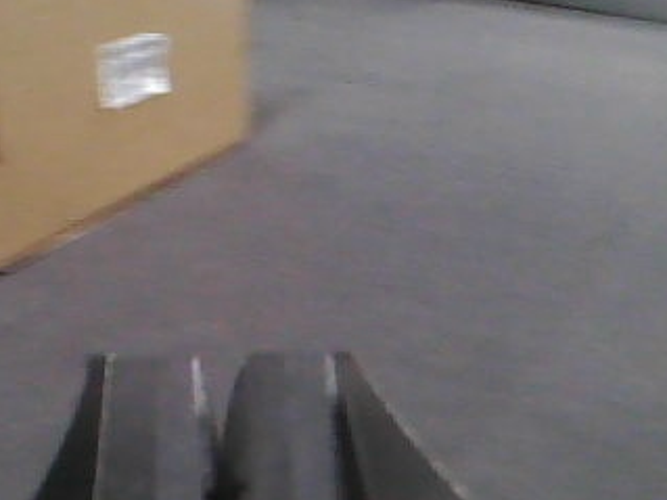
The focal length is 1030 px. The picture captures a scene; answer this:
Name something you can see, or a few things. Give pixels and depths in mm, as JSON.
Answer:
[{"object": "small white label", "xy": [134, 67], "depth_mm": 501}]

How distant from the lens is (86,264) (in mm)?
471

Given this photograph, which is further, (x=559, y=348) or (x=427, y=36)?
(x=427, y=36)

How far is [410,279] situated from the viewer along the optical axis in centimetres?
48.3

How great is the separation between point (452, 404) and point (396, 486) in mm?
313

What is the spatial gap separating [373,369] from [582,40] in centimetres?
54.6

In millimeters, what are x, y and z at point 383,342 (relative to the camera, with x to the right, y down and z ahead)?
(20, 37, 434)

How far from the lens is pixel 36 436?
36.0 centimetres

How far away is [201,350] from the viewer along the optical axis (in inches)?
16.36

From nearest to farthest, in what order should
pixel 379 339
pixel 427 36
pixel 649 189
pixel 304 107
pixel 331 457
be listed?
1. pixel 331 457
2. pixel 379 339
3. pixel 649 189
4. pixel 304 107
5. pixel 427 36

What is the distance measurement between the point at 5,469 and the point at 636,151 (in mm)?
446

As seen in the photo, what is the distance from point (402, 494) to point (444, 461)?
0.289 metres

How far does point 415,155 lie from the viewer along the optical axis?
0.625m

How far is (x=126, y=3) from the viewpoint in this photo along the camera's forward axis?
1.577 feet

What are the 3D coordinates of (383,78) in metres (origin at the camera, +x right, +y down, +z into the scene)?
(0.037, -0.125, 0.757)

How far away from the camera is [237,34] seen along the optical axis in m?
0.587

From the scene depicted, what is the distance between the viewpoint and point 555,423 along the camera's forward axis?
1.306 feet

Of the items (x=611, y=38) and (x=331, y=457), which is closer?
(x=331, y=457)
